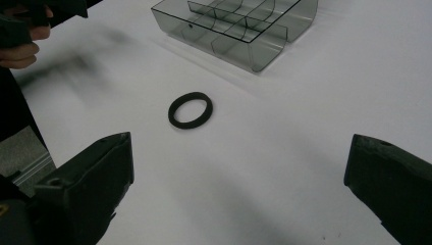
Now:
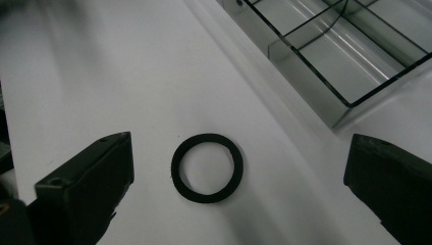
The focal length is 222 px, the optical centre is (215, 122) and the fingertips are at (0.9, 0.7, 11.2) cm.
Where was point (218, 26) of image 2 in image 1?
[183, 50]
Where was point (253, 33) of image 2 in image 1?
[203, 43]
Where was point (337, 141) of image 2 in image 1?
[261, 79]
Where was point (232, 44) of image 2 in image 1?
[193, 56]
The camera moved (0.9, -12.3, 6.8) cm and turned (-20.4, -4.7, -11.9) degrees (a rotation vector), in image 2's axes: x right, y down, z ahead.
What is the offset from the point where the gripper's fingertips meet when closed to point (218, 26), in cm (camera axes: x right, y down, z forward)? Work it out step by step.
Same point in image 1: (183, 50)
Lens distortion: small
Corrected for the turn = (183, 50) rotated by (20.4, 4.7, 11.9) degrees = (225, -57)
Shift in y = -57 - 26 = -83 px
Pixels from centre = -57 - 122 = -179 px
Depth = (focal length × move down - pixels from centre × move ahead) / shift = (222 × (-12.3) - (-179) × 6.8) / (-83) = (-2730.6 - (-1217.2)) / (-83) = -1513.4 / (-83) = 18.2 cm
Right of the camera = (x - centre x) × depth / focal length = (218 - 215) × 18.2 / 222 = 0.2 cm
Down from the camera = (y - centre y) × depth / focal length = (26 - 122) × 18.2 / 222 = -7.9 cm
Offset = (right, down, depth) - fingertips = (0.2, -7.9, 18.2) - (0.9, 0.7, 11.2) = (-0.7, -8.6, 7.0) cm
Between the fingers? no
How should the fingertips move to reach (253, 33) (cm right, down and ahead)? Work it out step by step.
Same point in image 1: (203, 43)
Lens distortion: small
Corrected for the turn = (203, 43) rotated by (20.4, 4.7, 11.9) degrees = (251, -63)
Shift in y = -63 - 33 = -96 px
Pixels from centre = -63 - 122 = -185 px
Depth = (focal length × move down - pixels from centre × move ahead) / shift = (222 × (-12.3) - (-185) × 6.8) / (-96) = (-2730.6 - (-1258)) / (-96) = -1472.6 / (-96) = 15.3 cm
Right of the camera = (x - centre x) × depth / focal length = (253 - 215) × 15.3 / 222 = 2.6 cm
Down from the camera = (y - centre y) × depth / focal length = (33 - 122) × 15.3 / 222 = -6.1 cm
Offset = (right, down, depth) - fingertips = (2.6, -6.1, 15.3) - (0.9, 0.7, 11.2) = (1.7, -6.8, 4.1) cm
Between the fingers? no
